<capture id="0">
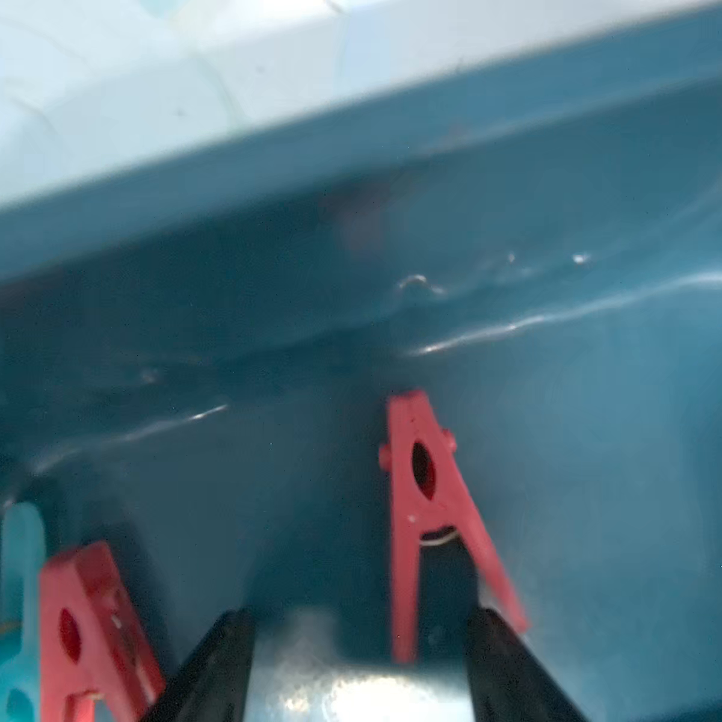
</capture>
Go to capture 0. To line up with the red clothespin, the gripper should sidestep left.
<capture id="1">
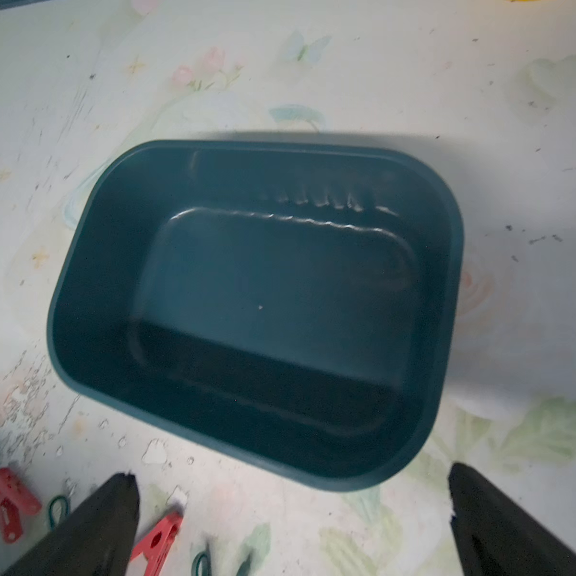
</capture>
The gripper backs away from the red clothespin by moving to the right.
